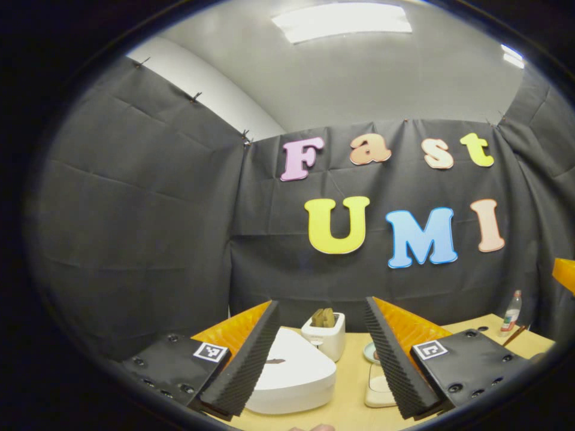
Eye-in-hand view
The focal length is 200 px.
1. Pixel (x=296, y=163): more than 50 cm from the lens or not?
Yes.
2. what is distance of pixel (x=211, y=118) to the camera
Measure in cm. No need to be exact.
114
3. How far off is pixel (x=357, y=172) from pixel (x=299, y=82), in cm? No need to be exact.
206
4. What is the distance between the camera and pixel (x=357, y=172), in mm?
967
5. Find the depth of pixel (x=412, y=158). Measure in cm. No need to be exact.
83
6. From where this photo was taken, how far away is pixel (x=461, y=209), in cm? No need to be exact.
62
